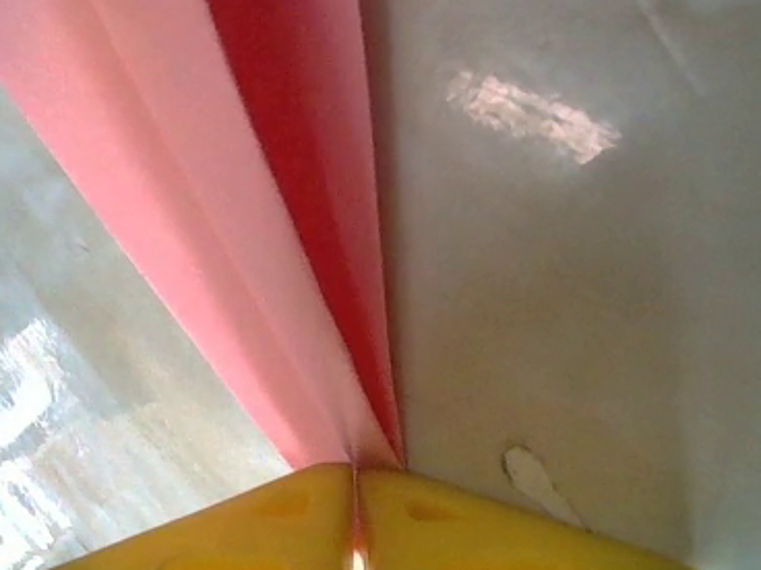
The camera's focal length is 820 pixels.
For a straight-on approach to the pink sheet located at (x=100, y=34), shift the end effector 2.7 cm left and 5.2 cm up.
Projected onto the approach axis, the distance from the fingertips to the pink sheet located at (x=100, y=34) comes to 1.2 cm.
